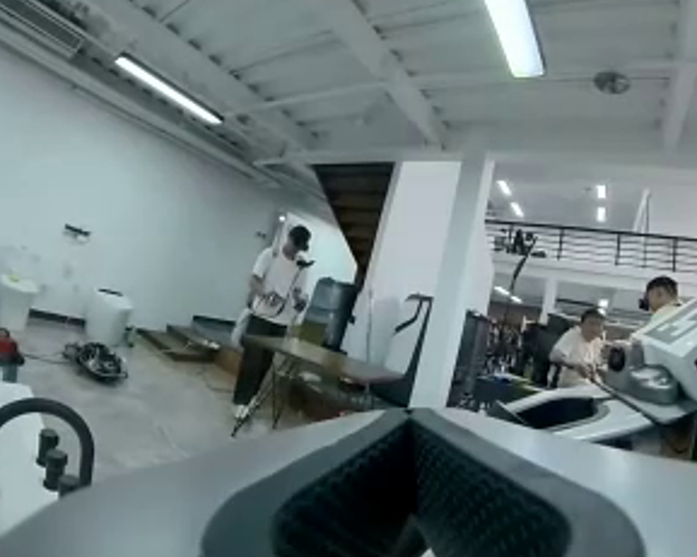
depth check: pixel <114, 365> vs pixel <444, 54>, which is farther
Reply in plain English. Pixel <114, 365> lies farther out.
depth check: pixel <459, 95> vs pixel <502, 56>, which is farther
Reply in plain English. Pixel <459, 95> lies farther out.
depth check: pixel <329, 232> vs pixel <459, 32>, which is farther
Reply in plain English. Pixel <329, 232> lies farther out.
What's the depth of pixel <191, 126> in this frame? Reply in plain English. Estimated at 4.47 m.
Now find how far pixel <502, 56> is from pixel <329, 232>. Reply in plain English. Close to 4.00 m.
